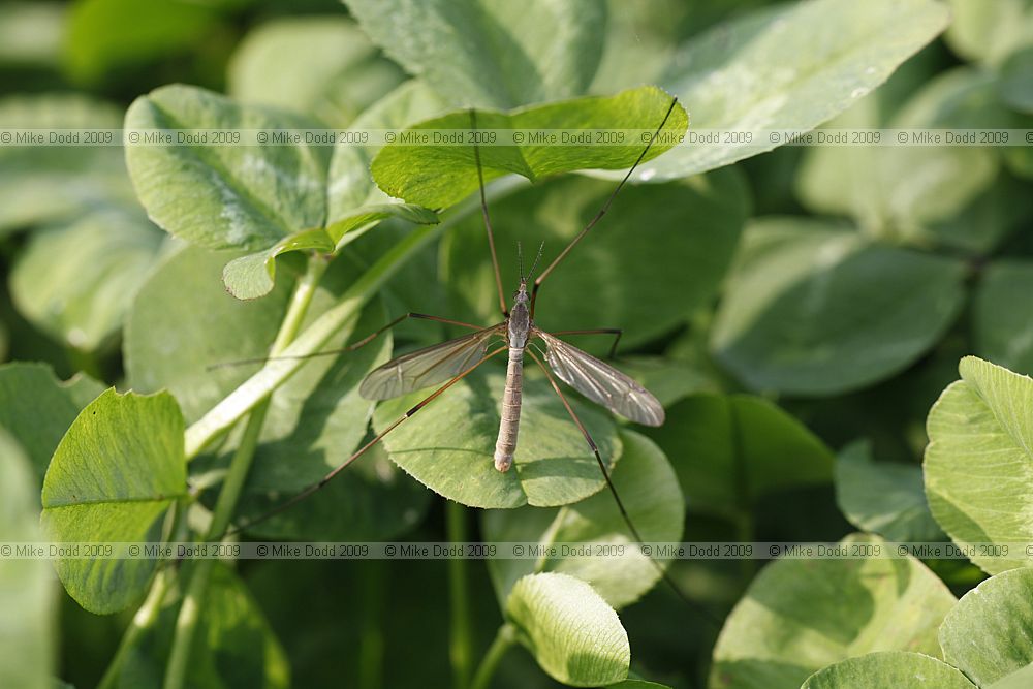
How far is the crane fly seen at 519,346 from where the picture was taken?
About 21.1 centimetres from the camera.

which of the green stem seen at 327,324 and pixel 893,170 does the camera see from farther away
Pixel 893,170 is the more distant one.

Which is further off, pixel 1023,278 or the heart-shaped leaf seen at 524,160?
Pixel 1023,278 is deeper.

If you stretched a string from the crane fly seen at 519,346 straight to the heart-shaped leaf seen at 524,160, how long would it be?
About 3.5 centimetres.

Checking: how far is pixel 913,536 from my camera right now?
Estimated at 18.7 centimetres.

how far the green stem seen at 327,324 from pixel 229,114
Around 3.3 centimetres, point to point.

